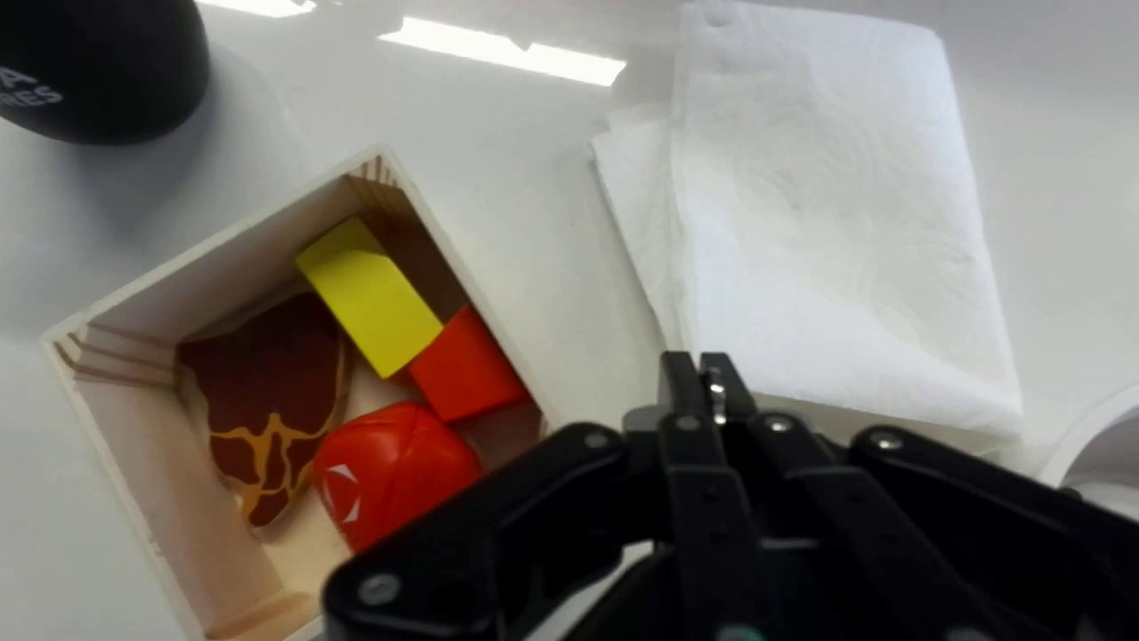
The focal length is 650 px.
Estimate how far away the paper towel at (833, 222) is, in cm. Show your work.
True span ≈ 14.8 cm
Opposite edges: (635, 265), (975, 192)
Span in the image = √((975 - 635)² + (265 - 192)²) = 348 px
Depth = focal length · true span / span in the image = 650 · 14.8 / 348 = 27.6 cm
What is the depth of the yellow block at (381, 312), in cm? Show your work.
True span ≈ 5.9 cm
Opposite edges: (323, 236), (415, 356)
Span in the image = √((415 - 323)² + (356 - 236)²) = 151 px
Depth = focal length · true span / span in the image = 650 · 5.9 / 151 = 25.4 cm
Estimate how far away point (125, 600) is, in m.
0.258
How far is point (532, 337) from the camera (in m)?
0.278
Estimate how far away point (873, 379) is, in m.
0.245
